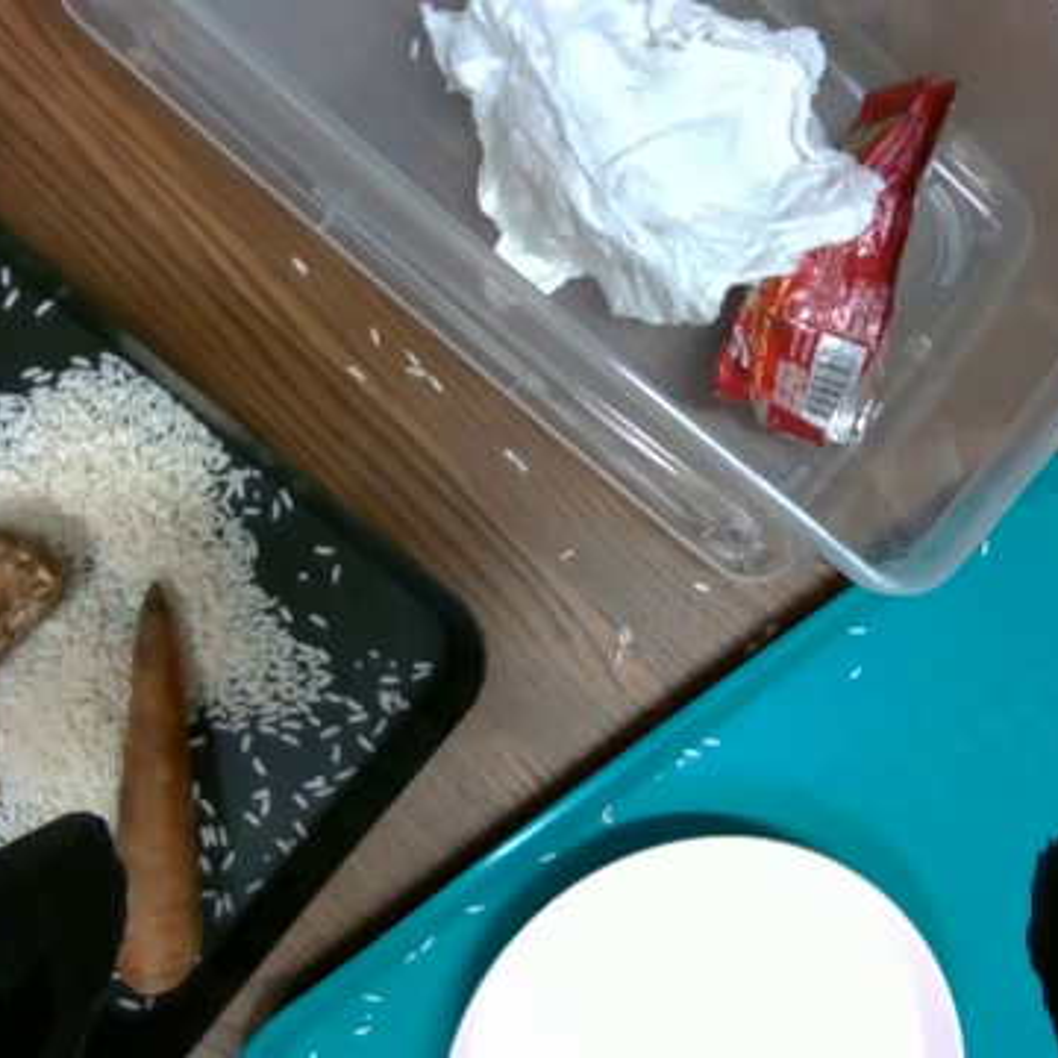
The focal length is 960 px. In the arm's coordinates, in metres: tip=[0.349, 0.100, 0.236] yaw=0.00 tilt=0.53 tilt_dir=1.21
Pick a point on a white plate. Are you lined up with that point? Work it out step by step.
White plate: pixel (727, 950)
Going straight down, the gripper lands at: (440, 653)
Gap right in the image ~ 0.102 m
Gap up in the image ~ -0.106 m
Image right, in the arm's axes = (cos(yaw), sin(yaw)) = (cos(0.00), sin(0.00)) = (1.000, 0.000)
Image up, in the arm's axes = (-sin(yaw), cos(yaw)) = (0.000, 1.000)
Move = gap right * image right + gap up * image up = 0.102 * (1.000, 0.000) + (-0.106) * (0.000, 1.000) = (0.102, -0.106) m
Goal = tip + move = (0.349, 0.100) + (0.102, -0.106) = (0.451, -0.006) m
Distance to move = sqrt(0.102**2 + (-0.106)**2) = 0.147 m
Lined up (within 0.02 m)? 0.147 >= 0.02, so no
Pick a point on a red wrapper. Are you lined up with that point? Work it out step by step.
Red wrapper: pixel (803, 342)
Going straight down, the gripper lands at: (440, 653)
Gap right in the image ~ 0.122 m
Gap up in the image ~ 0.109 m
Image right, in the arm's axes = (cos(yaw), sin(yaw)) = (cos(0.00), sin(0.00)) = (1.000, 0.000)
Image up, in the arm's axes = (-sin(yaw), cos(yaw)) = (0.000, 1.000)
Move = gap right * image right + gap up * image up = 0.122 * (1.000, 0.000) + 0.109 * (0.000, 1.000) = (0.122, 0.109) m
Goal = tip + move = (0.349, 0.100) + (0.122, 0.109) = (0.471, 0.209) m
Distance to move = sqrt(0.122**2 + 0.109**2) = 0.164 m
Lined up (within 0.02 m)? 0.164 >= 0.02, so no
